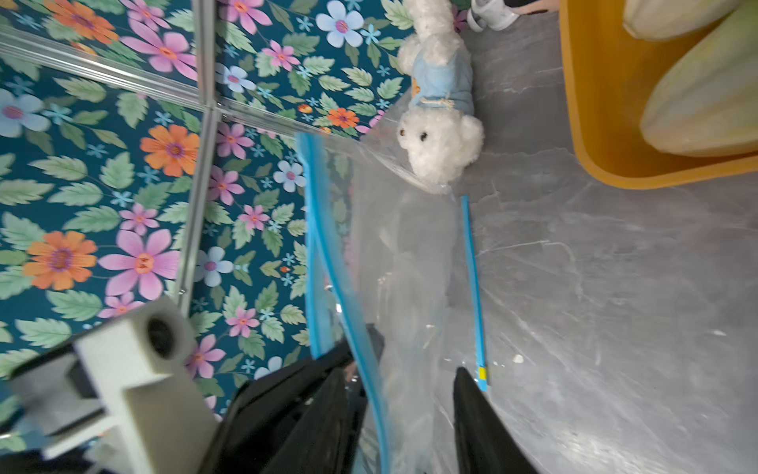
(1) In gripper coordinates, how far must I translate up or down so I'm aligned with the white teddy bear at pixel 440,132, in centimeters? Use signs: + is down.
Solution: -3.7
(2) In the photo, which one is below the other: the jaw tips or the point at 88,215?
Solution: the jaw tips
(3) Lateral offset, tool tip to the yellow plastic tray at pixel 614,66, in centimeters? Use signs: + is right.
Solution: +21.7
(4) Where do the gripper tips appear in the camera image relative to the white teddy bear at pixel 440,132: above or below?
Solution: below
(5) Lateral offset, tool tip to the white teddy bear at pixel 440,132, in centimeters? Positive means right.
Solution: +6.6
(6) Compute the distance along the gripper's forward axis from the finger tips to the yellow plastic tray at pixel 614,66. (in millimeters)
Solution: 240
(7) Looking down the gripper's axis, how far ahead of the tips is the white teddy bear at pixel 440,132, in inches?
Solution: 13.0
